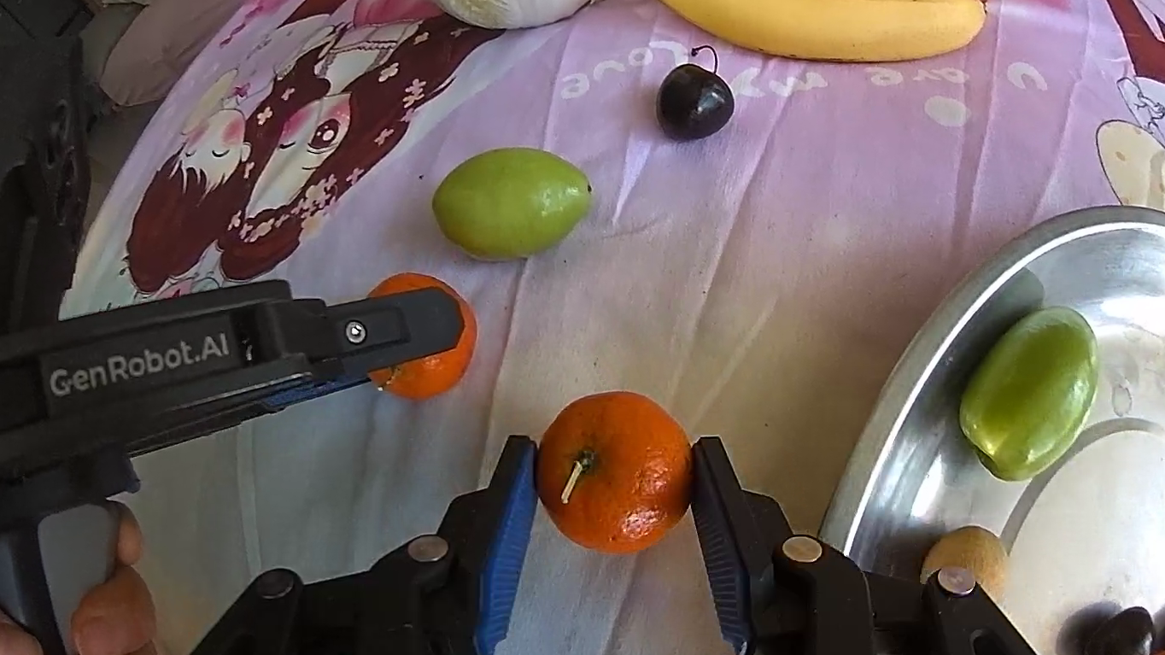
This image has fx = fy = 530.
Question: To carry something from the dark cherry at pixel column 694, row 104 over to the green mango-like fruit at pixel column 505, row 205, which direction in the camera image does the arm travel, left or right? Return JSON.
Answer: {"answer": "left"}

Question: If the wrist camera were rolled a full turn about its viewing axis before the shot, which side of the dark cherry at pixel column 694, row 104 would the smaller tangerine at pixel column 424, row 378 appear on, left or right? Return JSON.
Answer: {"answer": "left"}

Question: Compared with the green mango-like fruit at pixel column 505, row 205, does the dark cherry at pixel column 694, row 104 have more room between it and the photo's bottom edge? Return JSON.
Answer: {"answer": "yes"}

